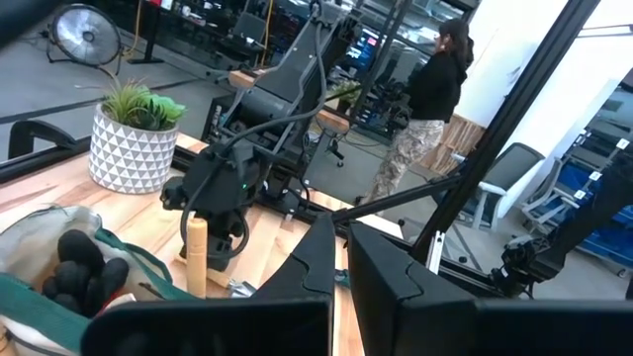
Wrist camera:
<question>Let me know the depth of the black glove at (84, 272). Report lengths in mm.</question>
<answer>Approx. 266 mm.</answer>
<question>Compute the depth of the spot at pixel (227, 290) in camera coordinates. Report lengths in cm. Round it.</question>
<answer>Approx. 46 cm.</answer>
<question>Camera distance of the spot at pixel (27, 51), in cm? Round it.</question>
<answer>Approx. 303 cm.</answer>
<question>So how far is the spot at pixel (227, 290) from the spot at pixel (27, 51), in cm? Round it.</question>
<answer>Approx. 394 cm.</answer>
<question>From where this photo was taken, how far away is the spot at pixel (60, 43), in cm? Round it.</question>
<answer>Approx. 301 cm.</answer>
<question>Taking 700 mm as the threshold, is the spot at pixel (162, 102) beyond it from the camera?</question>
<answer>No.</answer>
